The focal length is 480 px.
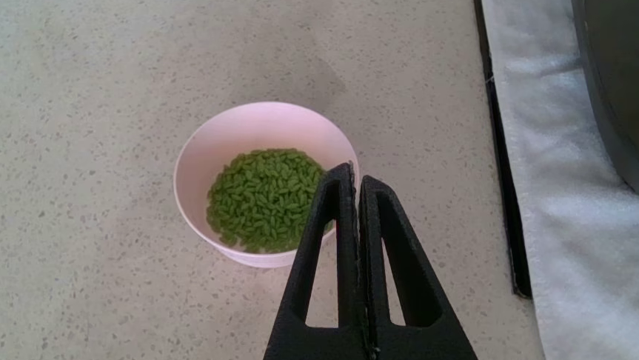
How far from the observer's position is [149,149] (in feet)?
1.211

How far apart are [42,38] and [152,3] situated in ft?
0.343

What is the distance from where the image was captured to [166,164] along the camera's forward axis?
0.362m

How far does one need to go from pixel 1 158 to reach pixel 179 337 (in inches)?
8.03

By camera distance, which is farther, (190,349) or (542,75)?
(542,75)

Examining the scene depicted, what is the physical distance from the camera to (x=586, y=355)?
289mm

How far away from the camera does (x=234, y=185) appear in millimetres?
339

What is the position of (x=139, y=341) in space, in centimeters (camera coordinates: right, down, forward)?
(-11.1, 10.0, 28.8)

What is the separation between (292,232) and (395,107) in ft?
0.507

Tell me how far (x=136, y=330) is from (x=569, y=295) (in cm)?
27.6

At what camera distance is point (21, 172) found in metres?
0.352

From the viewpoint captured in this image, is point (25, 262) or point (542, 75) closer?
point (25, 262)

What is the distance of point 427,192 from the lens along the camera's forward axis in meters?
0.360

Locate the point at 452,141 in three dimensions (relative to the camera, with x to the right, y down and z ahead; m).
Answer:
(0.106, -0.030, 0.391)

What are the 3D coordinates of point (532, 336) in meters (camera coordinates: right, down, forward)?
(0.133, 0.098, 0.299)

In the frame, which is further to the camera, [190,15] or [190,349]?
[190,15]

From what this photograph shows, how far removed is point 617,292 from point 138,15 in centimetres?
45.2

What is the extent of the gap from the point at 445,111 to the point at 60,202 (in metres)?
0.308

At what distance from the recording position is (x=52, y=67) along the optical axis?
415 mm

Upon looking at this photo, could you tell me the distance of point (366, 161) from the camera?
1.228ft

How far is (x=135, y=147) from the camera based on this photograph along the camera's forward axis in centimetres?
37.0
